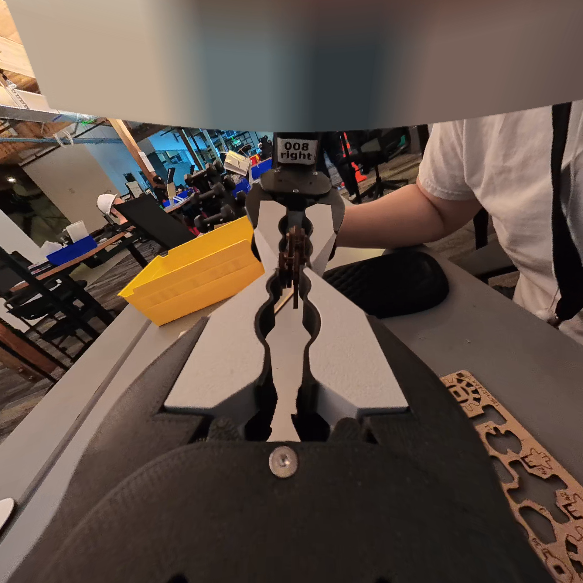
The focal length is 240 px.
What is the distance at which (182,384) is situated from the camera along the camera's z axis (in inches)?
2.76

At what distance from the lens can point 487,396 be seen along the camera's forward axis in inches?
7.46

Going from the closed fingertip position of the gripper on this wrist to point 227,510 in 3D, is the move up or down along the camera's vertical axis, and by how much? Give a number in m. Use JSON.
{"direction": "down", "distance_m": 0.054}

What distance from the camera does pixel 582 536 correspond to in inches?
4.88

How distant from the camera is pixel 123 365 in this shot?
0.455 m

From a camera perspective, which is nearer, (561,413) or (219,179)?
(561,413)

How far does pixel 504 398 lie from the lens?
7.34 inches

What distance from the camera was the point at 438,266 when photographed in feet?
1.042

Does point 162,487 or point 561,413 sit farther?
point 561,413

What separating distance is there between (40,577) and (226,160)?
7.540 feet

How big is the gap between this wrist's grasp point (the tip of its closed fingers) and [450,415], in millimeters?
110

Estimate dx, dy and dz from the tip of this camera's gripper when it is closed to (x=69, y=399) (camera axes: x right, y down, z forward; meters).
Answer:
(-0.392, 0.206, 0.280)

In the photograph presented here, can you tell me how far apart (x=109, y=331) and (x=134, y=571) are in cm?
74.3

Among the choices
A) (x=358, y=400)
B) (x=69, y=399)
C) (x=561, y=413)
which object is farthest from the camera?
(x=69, y=399)

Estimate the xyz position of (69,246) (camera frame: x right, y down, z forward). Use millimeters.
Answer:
(-1710, -348, 1888)

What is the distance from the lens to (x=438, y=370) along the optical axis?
0.735ft

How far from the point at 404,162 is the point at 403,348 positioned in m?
4.221

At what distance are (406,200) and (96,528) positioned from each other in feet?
1.429

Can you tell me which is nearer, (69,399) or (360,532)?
(360,532)

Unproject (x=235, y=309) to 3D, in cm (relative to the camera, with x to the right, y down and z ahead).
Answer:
(-2.3, 0.7, 9.9)

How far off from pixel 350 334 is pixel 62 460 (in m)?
0.439

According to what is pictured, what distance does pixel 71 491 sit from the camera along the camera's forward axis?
5.0cm

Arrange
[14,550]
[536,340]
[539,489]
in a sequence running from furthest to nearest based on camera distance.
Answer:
[14,550]
[536,340]
[539,489]

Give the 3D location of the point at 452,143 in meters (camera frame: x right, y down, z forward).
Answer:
(0.190, -0.175, 0.289)

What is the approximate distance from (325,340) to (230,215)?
106.7 cm

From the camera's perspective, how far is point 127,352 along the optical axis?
1.617ft

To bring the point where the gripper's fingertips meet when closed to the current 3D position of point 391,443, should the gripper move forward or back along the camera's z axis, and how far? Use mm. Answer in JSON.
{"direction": "back", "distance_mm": 96}
